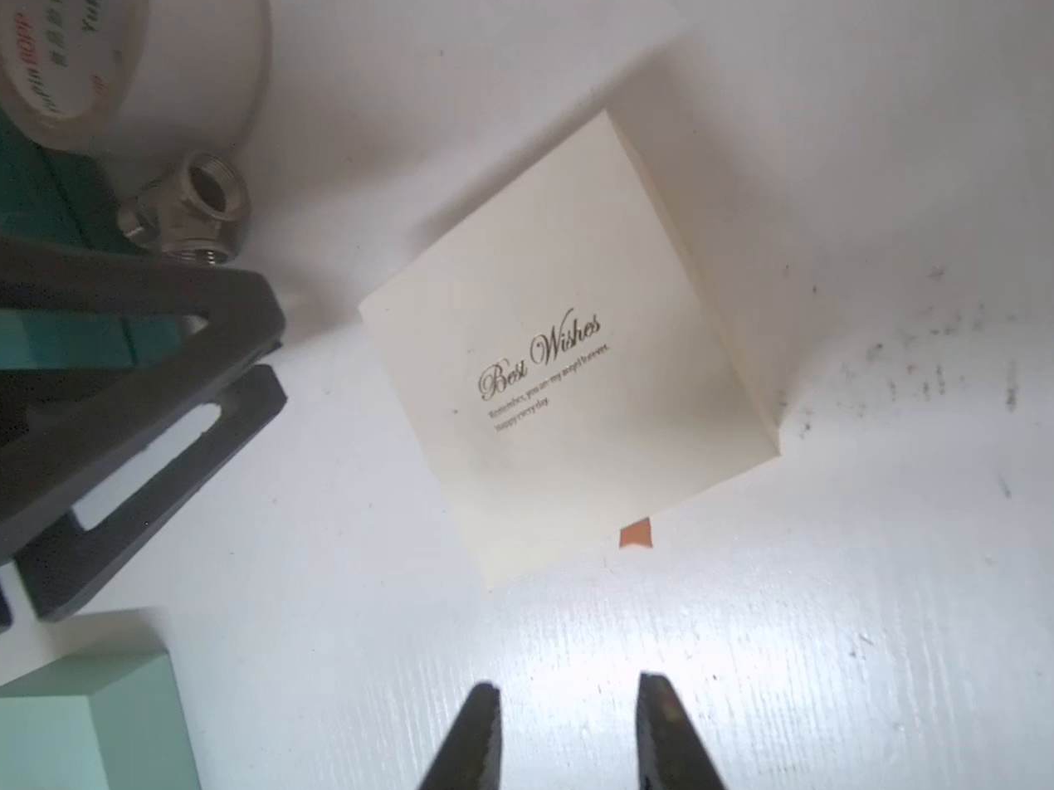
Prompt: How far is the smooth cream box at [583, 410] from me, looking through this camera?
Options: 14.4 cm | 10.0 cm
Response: 14.4 cm

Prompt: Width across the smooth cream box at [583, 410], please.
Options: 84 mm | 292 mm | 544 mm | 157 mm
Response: 84 mm

